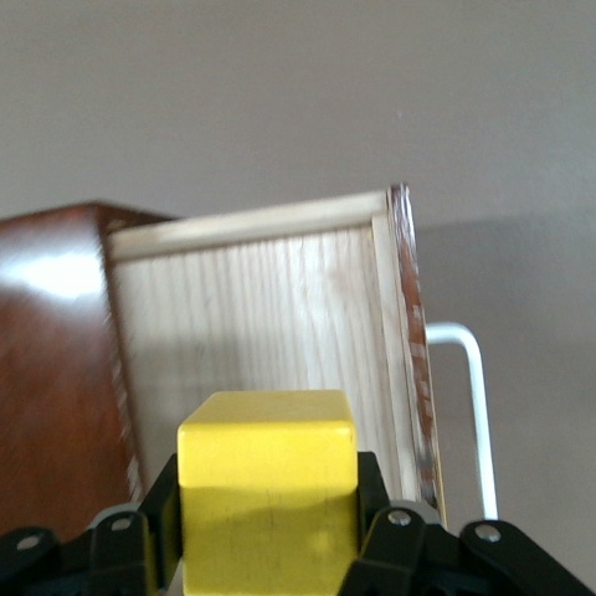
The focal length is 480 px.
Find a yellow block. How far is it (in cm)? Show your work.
Location: (267, 458)
Edge pixels: (181, 495), (355, 492)
Size in the image = sqrt((355 - 181)^2 + (495 - 492)^2) = 174 px
Real size: about 5.0 cm
Distance = focal length * real size / size in the image = 480 * 5.0 / 174 = 13.8 cm
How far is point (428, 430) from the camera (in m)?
0.264
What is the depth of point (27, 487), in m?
0.268
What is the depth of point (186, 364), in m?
0.338
